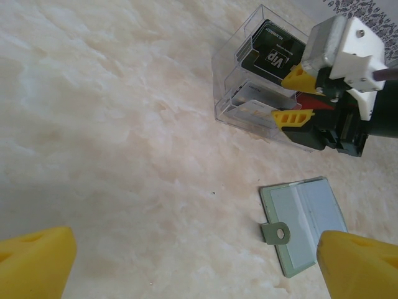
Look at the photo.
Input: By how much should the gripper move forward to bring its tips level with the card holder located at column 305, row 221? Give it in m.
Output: 0.178 m
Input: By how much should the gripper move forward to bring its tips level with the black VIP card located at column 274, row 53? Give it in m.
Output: 0.246 m
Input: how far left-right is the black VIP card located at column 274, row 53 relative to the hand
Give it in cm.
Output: 9.3 cm right
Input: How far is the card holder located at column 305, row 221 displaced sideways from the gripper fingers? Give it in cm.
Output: 14.2 cm right
